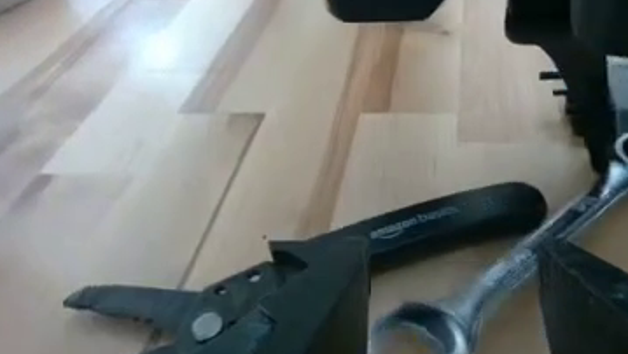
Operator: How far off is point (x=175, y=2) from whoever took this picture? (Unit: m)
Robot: Looks like 0.377 m.
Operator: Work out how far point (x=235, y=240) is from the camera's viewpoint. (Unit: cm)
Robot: That's 20.6 cm.
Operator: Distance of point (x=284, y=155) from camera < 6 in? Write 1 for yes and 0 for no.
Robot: 0
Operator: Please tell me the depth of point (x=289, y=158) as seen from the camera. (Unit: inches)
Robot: The camera is 9.3 in from point (x=289, y=158).
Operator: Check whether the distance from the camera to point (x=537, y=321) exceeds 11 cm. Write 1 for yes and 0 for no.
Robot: 1
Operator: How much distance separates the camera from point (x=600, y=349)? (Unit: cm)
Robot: Its depth is about 7.4 cm.
